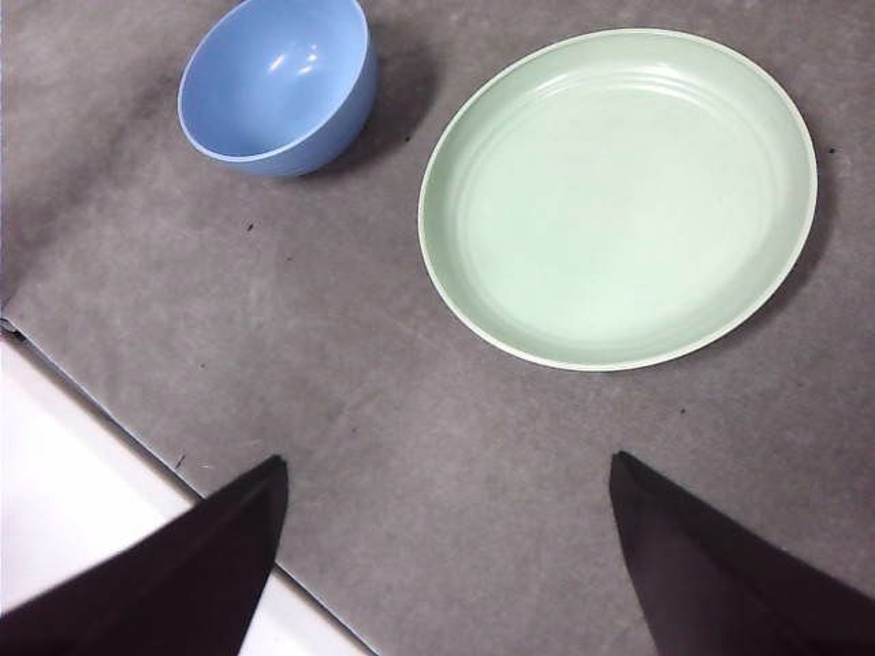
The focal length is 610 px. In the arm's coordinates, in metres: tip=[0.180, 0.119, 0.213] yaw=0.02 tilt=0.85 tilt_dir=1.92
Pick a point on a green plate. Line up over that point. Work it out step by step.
Green plate: at (618, 194)
Where the gripper would land: (590, 551)
Error right in the image ≈ 0.033 m
Error up in the image ≈ 0.186 m
Image right, in the arm's axes = (cos(yaw), sin(yaw)) = (cos(0.02), sin(0.02)) = (1.000, 0.020)
Image up, in the arm's axes = (-sin(yaw), cos(yaw)) = (-0.020, 1.000)
Move = error right × image right + error up × image up = 0.033 × (1.000, 0.020) + 0.186 × (-0.020, 1.000) = (0.029, 0.187) m
Goal = tip + move = (0.180, 0.119) + (0.029, 0.187) = (0.209, 0.306) m
Length of the move = √(0.029² + 0.187²) = 0.189 m
Lined up before the move (within 0.02 m)? 0.189 ≥ 0.02, so no
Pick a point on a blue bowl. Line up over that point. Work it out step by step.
Blue bowl: at (278, 88)
Where the gripper would land: (590, 551)
Error right in the image ≈ -0.191 m
Error up in the image ≈ 0.314 m
Image right, in the arm's axes = (cos(yaw), sin(yaw)) = (cos(0.02), sin(0.02)) = (1.000, 0.020)
Image up, in the arm's axes = (-sin(yaw), cos(yaw)) = (-0.020, 1.000)
Move = error right × image right + error up × image up = -0.191 × (1.000, 0.020) + 0.314 × (-0.020, 1.000) = (-0.197, 0.310) m
Goal = tip + move = (0.180, 0.119) + (-0.197, 0.310) = (-0.017, 0.429) m
Length of the move = √((-0.197)² + 0.310²) = 0.367 m
Lined up before the move (within 0.02 m)? 0.367 ≥ 0.02, so no
